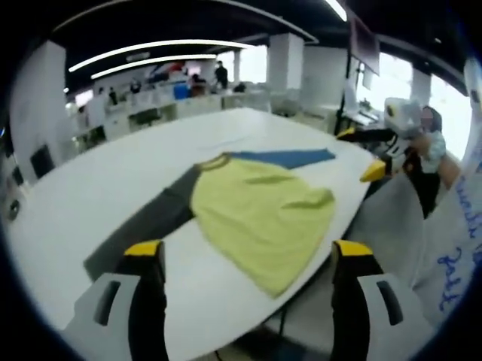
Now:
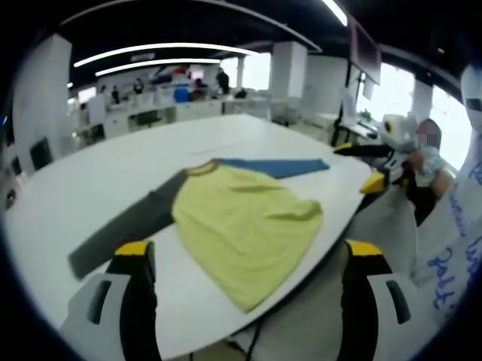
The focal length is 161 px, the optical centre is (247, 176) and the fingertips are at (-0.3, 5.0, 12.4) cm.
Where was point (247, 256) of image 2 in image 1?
[270, 244]
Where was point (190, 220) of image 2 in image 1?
[210, 214]
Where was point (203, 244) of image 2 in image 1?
[226, 235]
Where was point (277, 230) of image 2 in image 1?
[295, 218]
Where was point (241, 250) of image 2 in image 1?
[263, 239]
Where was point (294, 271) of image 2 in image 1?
[315, 255]
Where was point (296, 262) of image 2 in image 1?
[316, 247]
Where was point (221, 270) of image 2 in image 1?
[246, 259]
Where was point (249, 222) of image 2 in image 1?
[267, 212]
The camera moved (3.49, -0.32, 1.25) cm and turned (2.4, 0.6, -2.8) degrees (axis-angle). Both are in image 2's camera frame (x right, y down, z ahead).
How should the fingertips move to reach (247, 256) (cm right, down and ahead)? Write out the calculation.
In image 1: (270, 244)
Lens distortion: too large to triangulate
Depth by eye ~ 27.0 cm
Right of the camera ~ 0.0 cm
Down from the camera ~ 14.7 cm
From the fingertips = (right, down, depth) - fingertips = (0.0, 14.7, 27.0) - (-0.3, 5.0, 12.4) = (0.3, 9.7, 14.6) cm
If I closed now, would that point be between the fingertips? no
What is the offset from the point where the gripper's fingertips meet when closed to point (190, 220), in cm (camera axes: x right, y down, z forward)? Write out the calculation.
In image 1: (210, 214)
Lens distortion: too large to triangulate
Depth by eye ~ 32.6 cm
Right of the camera ~ -12.3 cm
Down from the camera ~ 9.7 cm
From the fingertips = (right, down, depth) - fingertips = (-12.3, 9.7, 32.6) - (-0.3, 5.0, 12.4) = (-12.0, 4.7, 20.2) cm
If I closed now, would that point be between the fingertips? no
